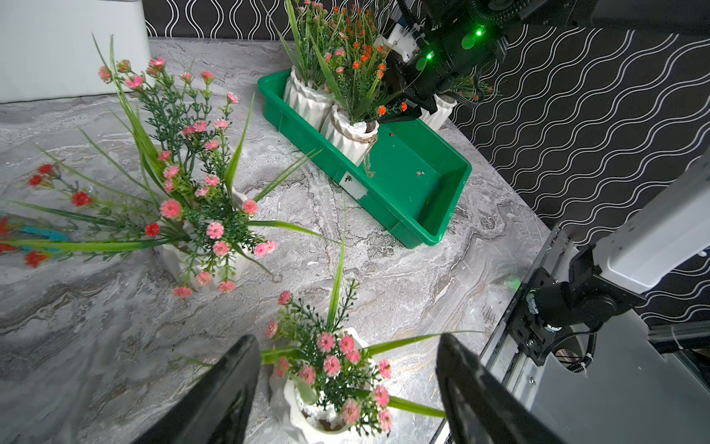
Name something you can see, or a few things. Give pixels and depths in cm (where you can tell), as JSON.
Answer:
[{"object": "green tray", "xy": [422, 184], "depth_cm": 52.7}, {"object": "pink-flowered pot", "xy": [300, 407]}]

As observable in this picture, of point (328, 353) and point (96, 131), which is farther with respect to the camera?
point (96, 131)

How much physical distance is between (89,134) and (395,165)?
47.5 centimetres

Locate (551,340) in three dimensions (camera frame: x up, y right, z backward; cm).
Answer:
(-21.0, 34.6, -42.5)

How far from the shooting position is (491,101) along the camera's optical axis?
2.253 feet

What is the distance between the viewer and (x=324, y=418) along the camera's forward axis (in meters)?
0.20

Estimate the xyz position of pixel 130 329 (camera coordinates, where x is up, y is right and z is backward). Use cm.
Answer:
(-10.8, -21.1, -23.8)

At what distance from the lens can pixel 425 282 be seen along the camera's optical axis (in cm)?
40.1

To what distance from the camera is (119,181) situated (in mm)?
300

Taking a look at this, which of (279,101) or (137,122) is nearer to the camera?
(137,122)

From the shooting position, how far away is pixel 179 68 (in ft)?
1.40

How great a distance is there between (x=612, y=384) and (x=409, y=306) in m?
0.42

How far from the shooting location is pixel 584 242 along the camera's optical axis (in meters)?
0.63

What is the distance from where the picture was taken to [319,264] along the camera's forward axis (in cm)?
34.6

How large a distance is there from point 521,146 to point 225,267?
2.507ft

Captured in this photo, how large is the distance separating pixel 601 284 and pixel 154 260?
58.7 centimetres

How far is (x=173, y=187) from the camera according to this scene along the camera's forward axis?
6.93 inches

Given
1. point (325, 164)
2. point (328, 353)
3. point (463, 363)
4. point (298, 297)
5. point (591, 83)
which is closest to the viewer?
point (463, 363)
